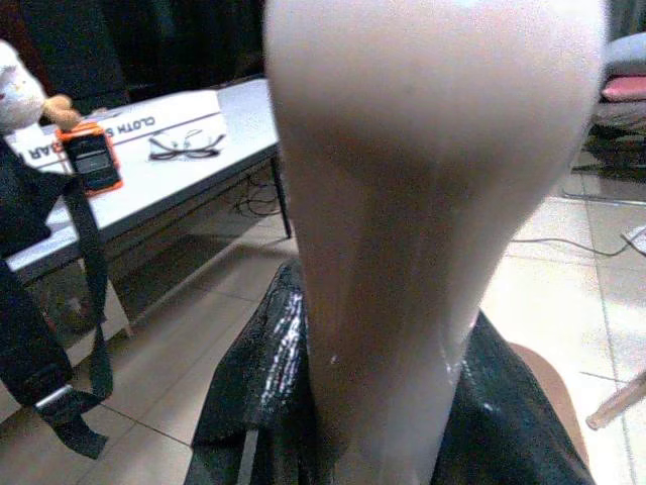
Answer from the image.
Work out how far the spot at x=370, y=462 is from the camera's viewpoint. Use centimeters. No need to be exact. 6 cm.
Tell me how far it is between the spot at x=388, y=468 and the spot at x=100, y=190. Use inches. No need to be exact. 24 in.
